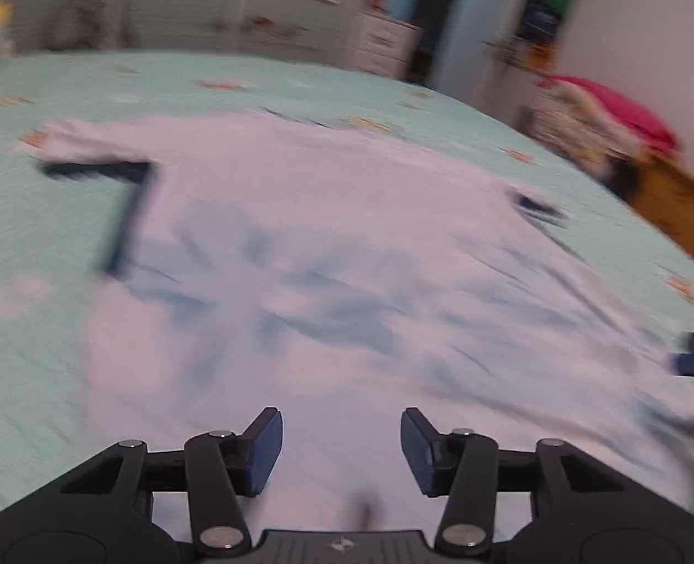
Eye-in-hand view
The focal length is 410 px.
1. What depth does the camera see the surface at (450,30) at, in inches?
125.3 inches or so.
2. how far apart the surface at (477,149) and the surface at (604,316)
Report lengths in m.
Looks like 0.610 meters.
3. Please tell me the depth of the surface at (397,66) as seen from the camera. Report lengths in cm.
The surface at (397,66) sits about 241.3 centimeters away.
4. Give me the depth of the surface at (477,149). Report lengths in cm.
Estimated at 87.3 centimeters.
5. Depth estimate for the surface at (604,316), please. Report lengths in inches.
The surface at (604,316) sits about 14.4 inches away.
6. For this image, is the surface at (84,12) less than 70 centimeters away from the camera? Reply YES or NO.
NO.
